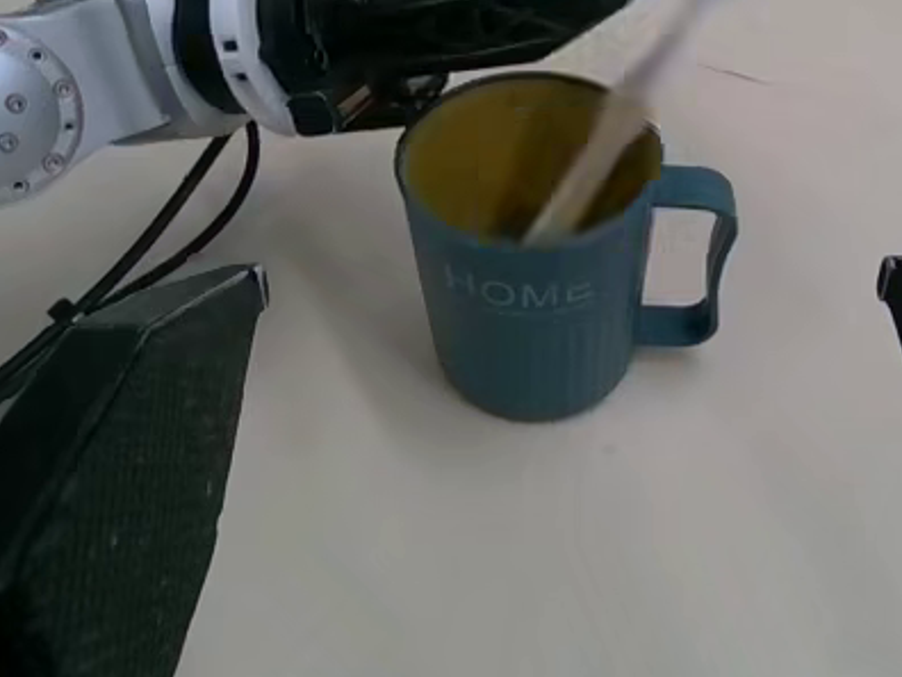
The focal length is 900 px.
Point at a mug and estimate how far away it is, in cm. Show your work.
Location: (538, 329)
Edges: (420, 271), (731, 202)
Size in pixels = √((731 − 420)² + (271 − 202)²) = 319 px
Actual size ≈ 9.5 cm
Depth = focal length × actual size / size in pixels = 900 × 9.5 / 319 = 26.8 cm
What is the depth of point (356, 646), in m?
0.256
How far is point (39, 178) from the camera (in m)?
0.257
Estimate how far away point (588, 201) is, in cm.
26.0
